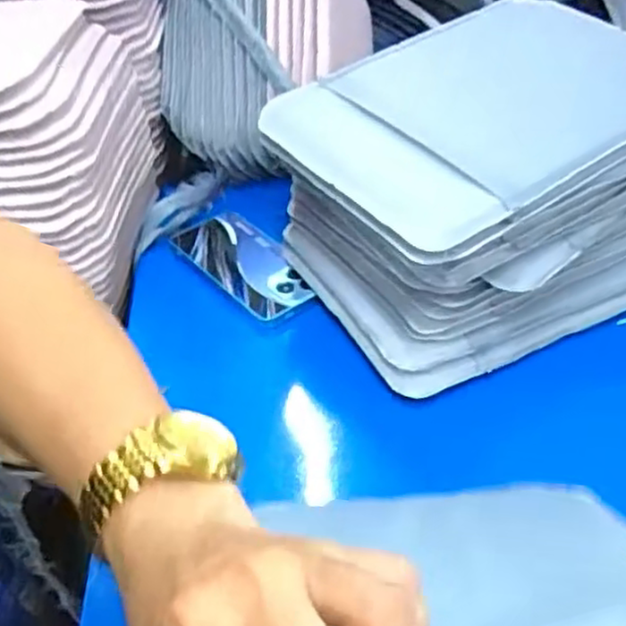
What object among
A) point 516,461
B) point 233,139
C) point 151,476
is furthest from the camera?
point 233,139

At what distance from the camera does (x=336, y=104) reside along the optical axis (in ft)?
1.948

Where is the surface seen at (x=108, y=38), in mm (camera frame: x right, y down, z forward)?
(-184, -245, 708)

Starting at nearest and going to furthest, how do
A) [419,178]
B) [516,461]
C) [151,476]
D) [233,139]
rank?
[151,476], [419,178], [516,461], [233,139]

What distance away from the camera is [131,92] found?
72.1cm

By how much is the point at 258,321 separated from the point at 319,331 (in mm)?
57

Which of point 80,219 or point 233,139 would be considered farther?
point 233,139

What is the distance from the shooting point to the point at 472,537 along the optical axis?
34.8cm

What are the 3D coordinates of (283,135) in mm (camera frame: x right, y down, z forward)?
(-20, -133, 579)

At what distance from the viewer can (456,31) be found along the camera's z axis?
0.678 meters

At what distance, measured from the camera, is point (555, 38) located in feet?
2.134

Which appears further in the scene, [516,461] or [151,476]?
[516,461]

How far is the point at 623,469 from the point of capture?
58.5cm

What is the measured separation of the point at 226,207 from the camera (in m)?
0.782

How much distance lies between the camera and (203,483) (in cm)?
29.0

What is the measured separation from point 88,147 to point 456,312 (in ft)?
0.974

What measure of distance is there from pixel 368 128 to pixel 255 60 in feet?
0.849

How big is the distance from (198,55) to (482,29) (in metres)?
0.302

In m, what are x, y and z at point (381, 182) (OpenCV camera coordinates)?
(0.052, -0.090, 0.529)

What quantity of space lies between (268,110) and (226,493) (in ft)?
1.271

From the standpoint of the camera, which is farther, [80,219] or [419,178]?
[80,219]

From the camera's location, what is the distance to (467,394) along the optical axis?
0.553 m

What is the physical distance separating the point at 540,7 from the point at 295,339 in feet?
1.263
